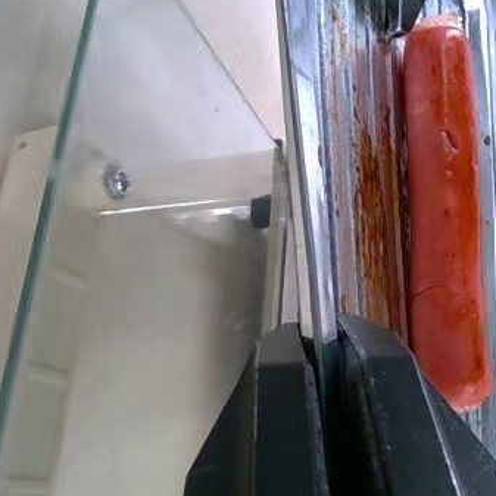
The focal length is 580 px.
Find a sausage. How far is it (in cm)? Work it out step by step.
Location: (448, 199)
Endpoints: (411, 215), (480, 211)
Size in the image = √((480 − 411)² + (215 − 211)²) = 69 px
Physical size ≈ 1.5 cm
Distance from the camera = focal length × physical size ÷ size in the image = 580 × 1.5 ÷ 69 = 12.6 cm
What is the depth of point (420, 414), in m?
0.066
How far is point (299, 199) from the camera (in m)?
0.081
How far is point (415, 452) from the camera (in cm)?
6.2
